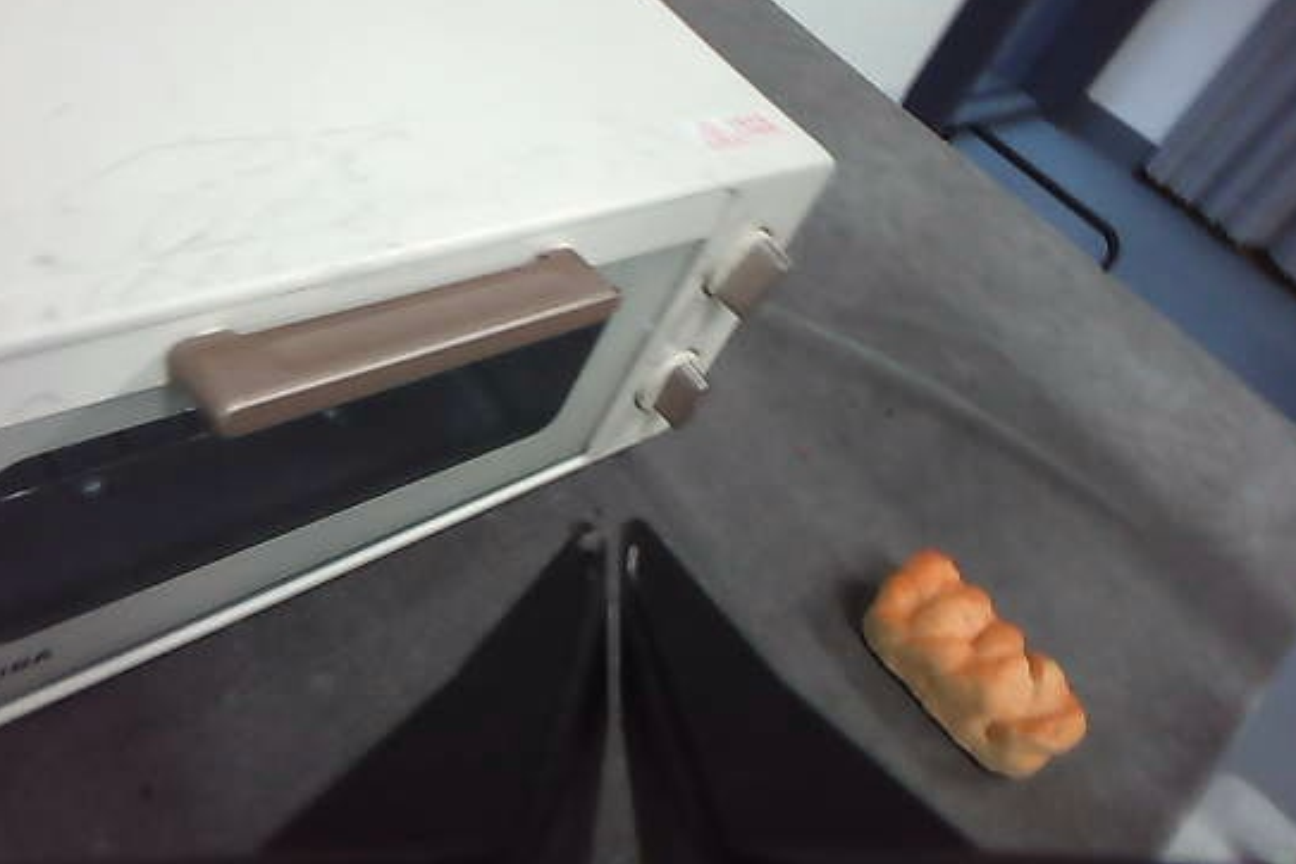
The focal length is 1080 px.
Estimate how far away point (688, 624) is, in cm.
9.4
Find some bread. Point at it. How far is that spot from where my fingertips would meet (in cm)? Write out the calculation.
Where the fingertips would meet: pixel (623, 555), depth ~ 12.3 cm
Bread: pixel (970, 662), depth ~ 49.9 cm
Forward = object depth - fingertip depth = 49.9 - 12.3 = 37.6 cm
Right of the fingertips ~ 16.2 cm
Down from the fingertips ~ 13.9 cm
Distance = sqrt(forward**2 + right**2 + down**2) = sqrt(37.6**2 + 16.2**2 + 13.9**2) = 43.2 cm
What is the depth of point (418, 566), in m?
0.48
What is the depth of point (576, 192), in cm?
35.9
